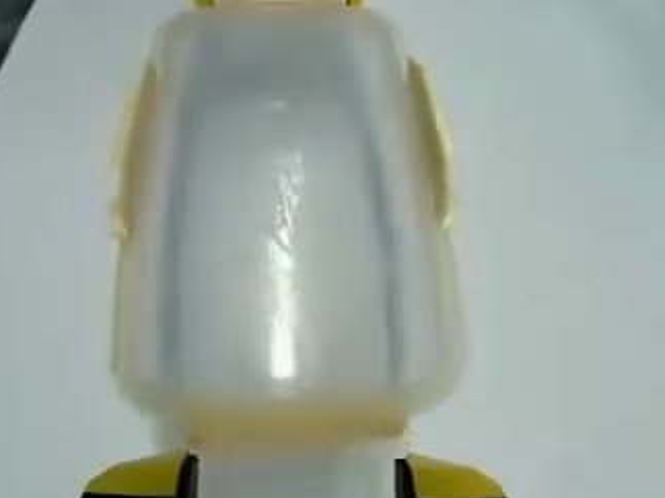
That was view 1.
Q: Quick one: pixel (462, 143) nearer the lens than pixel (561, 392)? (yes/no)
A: No
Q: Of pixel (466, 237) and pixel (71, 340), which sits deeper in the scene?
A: Pixel (466, 237)
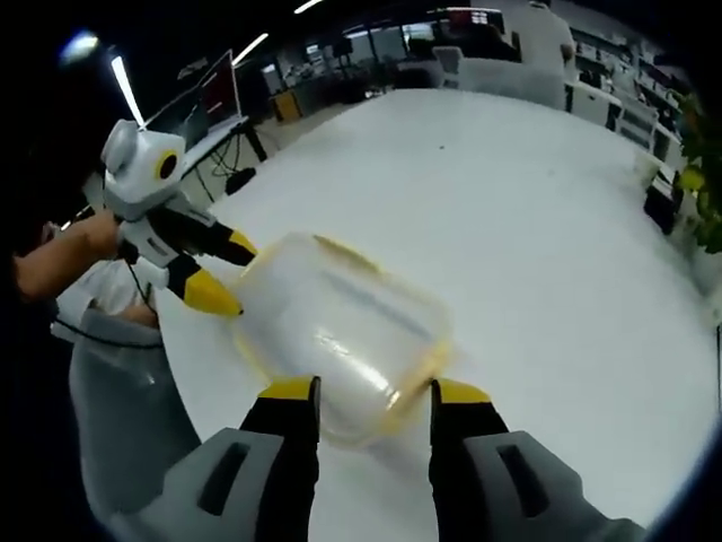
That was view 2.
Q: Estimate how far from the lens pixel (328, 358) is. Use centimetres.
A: Roughly 21.3 cm
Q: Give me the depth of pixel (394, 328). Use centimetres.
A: Roughly 22.1 cm
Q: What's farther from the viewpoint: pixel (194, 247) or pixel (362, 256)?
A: Pixel (362, 256)
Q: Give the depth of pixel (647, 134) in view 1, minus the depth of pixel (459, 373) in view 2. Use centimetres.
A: 10.4 cm
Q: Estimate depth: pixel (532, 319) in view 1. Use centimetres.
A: Roughly 20.6 cm
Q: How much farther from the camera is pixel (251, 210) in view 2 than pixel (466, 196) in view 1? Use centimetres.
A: 19.7 cm
